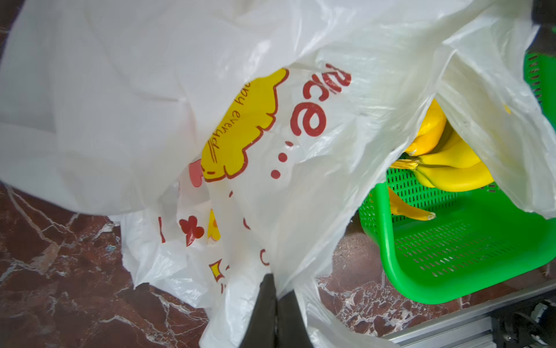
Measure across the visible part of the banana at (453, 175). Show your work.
Actual size ≈ 2.8 cm
Edge pixels: (453, 167), (455, 191)
Size in pixels = sqrt((455 - 453)^2 + (191 - 167)^2) = 24 px
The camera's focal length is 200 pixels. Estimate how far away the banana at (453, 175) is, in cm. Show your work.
Distance = focal length * actual size / size in pixels = 200 * 2.8 / 24 = 23.3 cm
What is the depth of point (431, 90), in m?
0.117
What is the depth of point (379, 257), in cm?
30.1
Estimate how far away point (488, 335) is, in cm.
34.5
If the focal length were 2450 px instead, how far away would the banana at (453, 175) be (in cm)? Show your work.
Distance = focal length * actual size / size in pixels = 2450 * 2.8 / 24 = 285.8 cm
